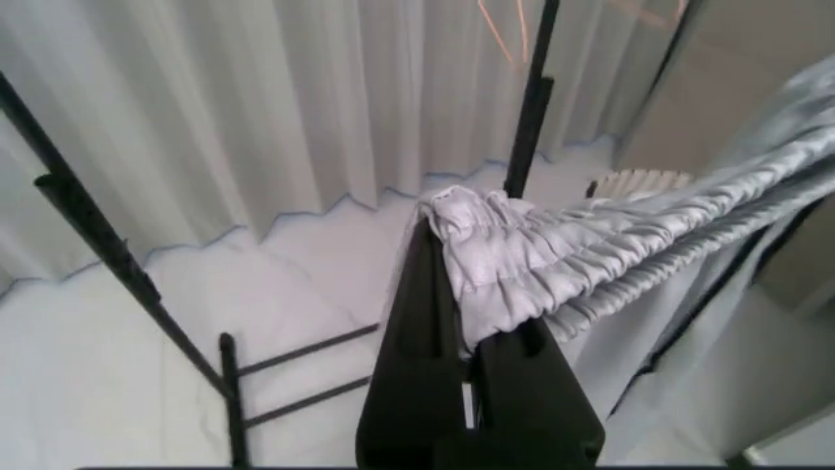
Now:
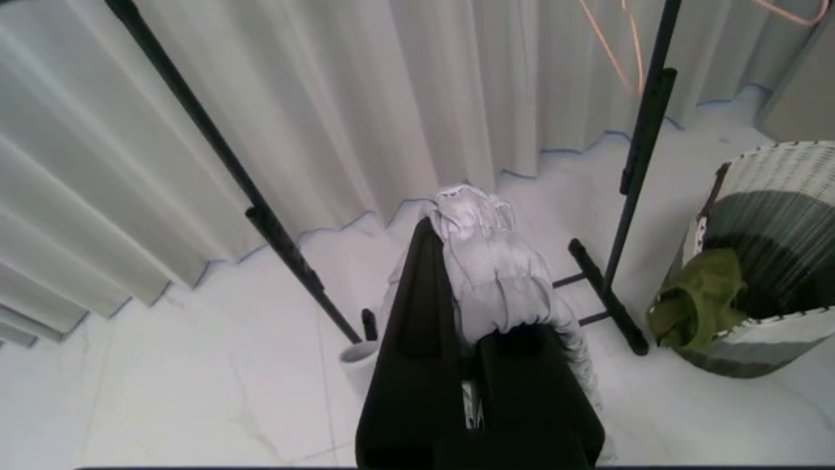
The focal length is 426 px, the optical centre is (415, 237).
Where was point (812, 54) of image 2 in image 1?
[649, 106]
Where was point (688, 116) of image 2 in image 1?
[555, 152]
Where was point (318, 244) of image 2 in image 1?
[174, 264]
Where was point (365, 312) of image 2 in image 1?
[224, 337]
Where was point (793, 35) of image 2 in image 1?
[639, 89]
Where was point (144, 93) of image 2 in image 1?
out of view
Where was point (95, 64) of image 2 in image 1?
out of view
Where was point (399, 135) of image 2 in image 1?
[277, 141]
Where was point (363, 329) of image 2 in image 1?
[219, 358]
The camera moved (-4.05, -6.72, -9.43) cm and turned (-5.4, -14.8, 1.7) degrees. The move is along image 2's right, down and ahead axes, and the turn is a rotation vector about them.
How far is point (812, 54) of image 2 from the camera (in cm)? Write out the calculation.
Match in image 1: (649, 106)
Lens distortion: small
Without the rotation = (649, 106) rotated by (5.4, 14.8, -1.7) degrees = (829, 16)
Parallax in y = 16 - 54 = -38 px
Pixels from centre = 16 - 237 = -221 px
Depth = (focal length × move down - pixels from centre × move ahead) / parallax = (426 × (-6.72) - (-221) × (-9.43)) / (-38) = (-2862.72 - 2084.03) / (-38) = -4946.75 / (-38) = 130.2 cm
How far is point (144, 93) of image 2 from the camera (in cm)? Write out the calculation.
Match in image 1: out of view, so can't triangulate
Estimated depth ≈ 106.8 cm
